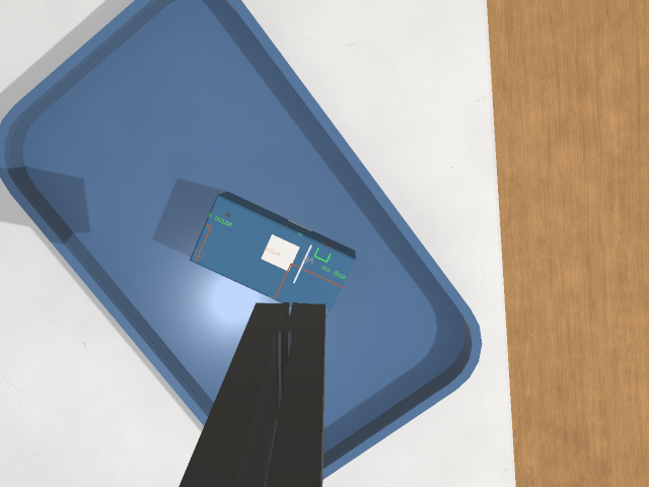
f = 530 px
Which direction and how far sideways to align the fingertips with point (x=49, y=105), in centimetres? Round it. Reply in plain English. The sideways correction needed to align the end effector with point (x=49, y=105) is 11 cm left.
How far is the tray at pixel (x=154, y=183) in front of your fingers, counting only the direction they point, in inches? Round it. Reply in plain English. Only counting the approach direction, the tray at pixel (x=154, y=183) is forward of the fingertip plane by 4 in.
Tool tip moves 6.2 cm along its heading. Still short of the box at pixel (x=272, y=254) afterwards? yes
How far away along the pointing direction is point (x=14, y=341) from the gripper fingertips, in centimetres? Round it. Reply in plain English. Depth-wise, along the approach, point (x=14, y=341) lies in front of the fingers by 11 cm.
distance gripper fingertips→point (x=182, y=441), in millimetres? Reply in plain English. From the end effector fingertips to point (x=182, y=441) it is 154 mm.
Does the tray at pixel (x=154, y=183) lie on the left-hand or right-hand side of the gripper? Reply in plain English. Relative to the gripper, the tray at pixel (x=154, y=183) is on the left.
